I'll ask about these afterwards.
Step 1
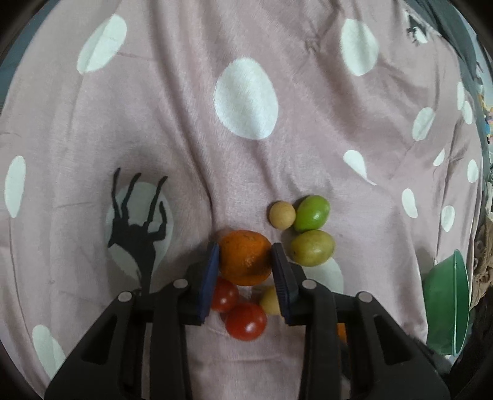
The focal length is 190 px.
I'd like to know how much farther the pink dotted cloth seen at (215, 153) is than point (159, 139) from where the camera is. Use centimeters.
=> 2.5 cm
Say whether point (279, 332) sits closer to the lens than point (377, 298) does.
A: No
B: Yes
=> B
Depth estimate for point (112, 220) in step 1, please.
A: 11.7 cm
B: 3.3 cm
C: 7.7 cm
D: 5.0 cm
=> A
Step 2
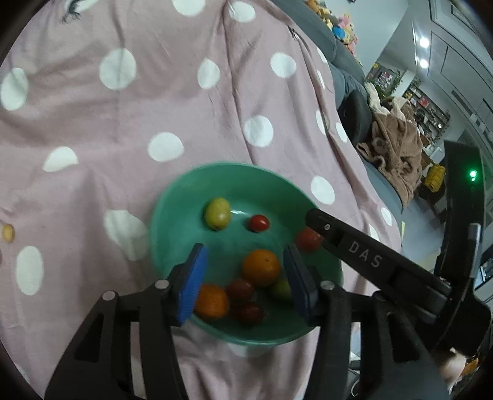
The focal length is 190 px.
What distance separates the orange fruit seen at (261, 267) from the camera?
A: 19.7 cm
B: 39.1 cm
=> A
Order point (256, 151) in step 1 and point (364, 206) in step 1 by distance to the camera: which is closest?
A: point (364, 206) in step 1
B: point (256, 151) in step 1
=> B
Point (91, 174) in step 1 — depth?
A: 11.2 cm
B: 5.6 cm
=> A
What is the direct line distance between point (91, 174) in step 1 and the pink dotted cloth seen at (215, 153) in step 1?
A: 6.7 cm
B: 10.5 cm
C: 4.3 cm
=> B
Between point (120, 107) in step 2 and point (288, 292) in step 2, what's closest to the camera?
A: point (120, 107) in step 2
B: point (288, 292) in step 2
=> B
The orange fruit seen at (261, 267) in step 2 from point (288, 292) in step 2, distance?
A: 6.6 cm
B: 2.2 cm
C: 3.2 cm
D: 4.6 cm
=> D
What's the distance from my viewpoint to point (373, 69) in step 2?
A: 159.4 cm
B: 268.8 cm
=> B
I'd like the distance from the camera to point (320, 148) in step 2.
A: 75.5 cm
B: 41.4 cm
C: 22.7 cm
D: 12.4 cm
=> B
